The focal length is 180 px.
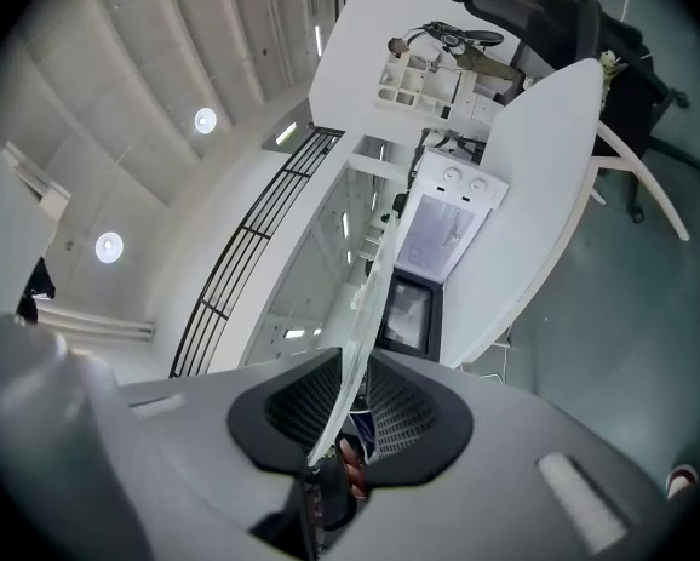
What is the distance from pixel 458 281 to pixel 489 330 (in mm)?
263

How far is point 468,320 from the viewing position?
1.435ft

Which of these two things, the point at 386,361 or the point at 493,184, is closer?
the point at 386,361

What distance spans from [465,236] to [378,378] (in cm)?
59.3

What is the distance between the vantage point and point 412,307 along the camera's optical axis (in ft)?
2.03

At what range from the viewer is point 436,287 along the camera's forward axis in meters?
0.67

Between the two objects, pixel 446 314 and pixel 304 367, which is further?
pixel 446 314

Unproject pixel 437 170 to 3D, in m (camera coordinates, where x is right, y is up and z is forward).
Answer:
(0.228, 0.286, 0.399)

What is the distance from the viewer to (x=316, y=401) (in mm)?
92

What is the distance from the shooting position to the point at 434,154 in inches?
14.77

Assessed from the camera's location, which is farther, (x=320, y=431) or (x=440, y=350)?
(x=440, y=350)

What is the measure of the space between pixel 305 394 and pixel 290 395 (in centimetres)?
1.3

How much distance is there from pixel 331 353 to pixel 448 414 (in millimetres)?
72

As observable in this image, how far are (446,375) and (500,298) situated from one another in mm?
387

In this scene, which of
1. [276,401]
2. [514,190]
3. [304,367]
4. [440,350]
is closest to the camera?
[276,401]

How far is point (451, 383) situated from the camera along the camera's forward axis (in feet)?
0.23

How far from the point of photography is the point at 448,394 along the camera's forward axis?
0.206ft

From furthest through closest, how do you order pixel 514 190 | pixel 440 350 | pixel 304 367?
pixel 440 350 → pixel 514 190 → pixel 304 367

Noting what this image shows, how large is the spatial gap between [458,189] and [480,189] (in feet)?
0.20

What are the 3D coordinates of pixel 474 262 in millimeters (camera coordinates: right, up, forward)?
(388, 52, 503)

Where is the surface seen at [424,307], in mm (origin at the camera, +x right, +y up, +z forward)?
(263, -97, 622)

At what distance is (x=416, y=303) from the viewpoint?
0.63 meters

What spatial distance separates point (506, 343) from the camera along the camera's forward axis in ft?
3.36
